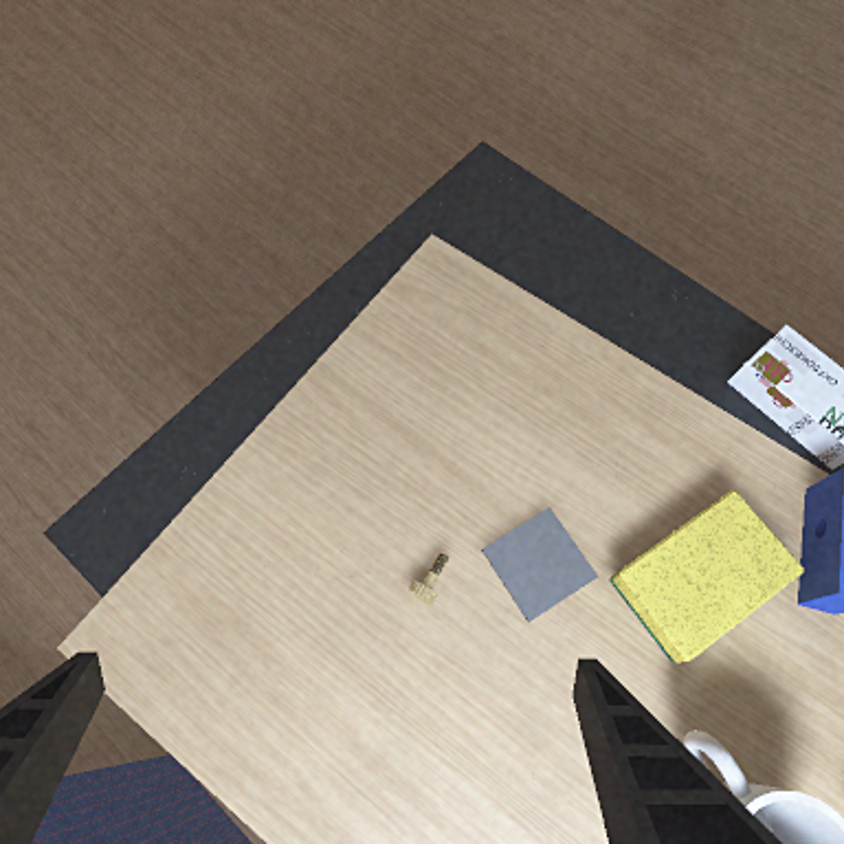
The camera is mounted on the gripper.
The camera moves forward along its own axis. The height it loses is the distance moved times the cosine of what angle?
23 degrees
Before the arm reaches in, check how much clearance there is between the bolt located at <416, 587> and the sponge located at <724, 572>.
115 millimeters
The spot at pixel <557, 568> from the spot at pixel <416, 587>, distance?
101 millimeters
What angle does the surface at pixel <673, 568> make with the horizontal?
0 degrees
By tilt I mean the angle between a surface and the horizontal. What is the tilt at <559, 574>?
0 degrees
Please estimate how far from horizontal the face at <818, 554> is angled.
90 degrees
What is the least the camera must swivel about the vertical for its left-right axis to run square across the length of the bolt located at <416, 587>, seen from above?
32 degrees
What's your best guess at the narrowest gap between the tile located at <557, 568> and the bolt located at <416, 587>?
25 millimeters
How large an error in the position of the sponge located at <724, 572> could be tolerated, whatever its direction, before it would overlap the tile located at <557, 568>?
9 millimeters
